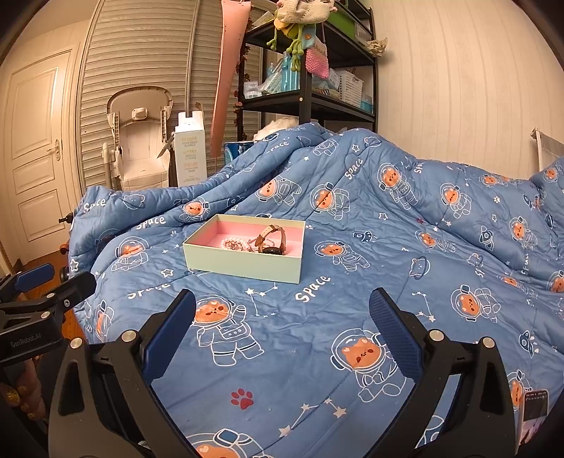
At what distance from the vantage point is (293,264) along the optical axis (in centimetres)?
32.0

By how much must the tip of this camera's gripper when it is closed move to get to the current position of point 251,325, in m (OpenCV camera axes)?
(-0.038, 0.085, 0.118)

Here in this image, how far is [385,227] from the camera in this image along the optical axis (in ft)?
1.639

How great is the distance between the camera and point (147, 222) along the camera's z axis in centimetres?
43.6

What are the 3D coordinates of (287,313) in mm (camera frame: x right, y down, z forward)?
(7, 114, 271)

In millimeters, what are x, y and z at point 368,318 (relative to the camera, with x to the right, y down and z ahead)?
(119, 125, 262)

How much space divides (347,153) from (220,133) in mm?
763

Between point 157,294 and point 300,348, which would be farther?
point 157,294

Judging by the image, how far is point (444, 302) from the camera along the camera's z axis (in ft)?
0.869

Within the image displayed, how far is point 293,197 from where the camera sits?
542mm

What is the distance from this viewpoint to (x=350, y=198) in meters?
0.534

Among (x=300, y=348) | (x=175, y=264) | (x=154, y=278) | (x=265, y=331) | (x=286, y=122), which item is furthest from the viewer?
(x=286, y=122)

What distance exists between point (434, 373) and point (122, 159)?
157.6cm

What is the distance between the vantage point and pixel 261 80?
1765 millimetres

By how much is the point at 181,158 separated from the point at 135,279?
21.19 inches

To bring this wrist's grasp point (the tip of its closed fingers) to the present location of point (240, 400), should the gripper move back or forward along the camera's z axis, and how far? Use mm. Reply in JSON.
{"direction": "forward", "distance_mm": 18}

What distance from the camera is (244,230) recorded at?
1.556 feet

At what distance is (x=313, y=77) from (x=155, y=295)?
3.048ft

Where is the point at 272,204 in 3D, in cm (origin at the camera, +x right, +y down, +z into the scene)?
(-2.2, -5.7, 54.7)

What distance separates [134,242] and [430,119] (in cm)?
156.2

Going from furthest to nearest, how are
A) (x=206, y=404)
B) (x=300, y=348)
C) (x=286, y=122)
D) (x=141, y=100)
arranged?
(x=141, y=100) → (x=286, y=122) → (x=300, y=348) → (x=206, y=404)

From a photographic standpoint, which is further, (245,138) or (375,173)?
(245,138)

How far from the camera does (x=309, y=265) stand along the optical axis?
37.7 centimetres

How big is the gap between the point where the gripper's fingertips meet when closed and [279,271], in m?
0.201

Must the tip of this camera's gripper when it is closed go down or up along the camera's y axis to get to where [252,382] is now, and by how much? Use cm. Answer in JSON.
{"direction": "down", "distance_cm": 11.3}

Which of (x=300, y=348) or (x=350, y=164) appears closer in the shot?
(x=300, y=348)

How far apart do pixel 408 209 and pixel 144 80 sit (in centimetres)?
174.3
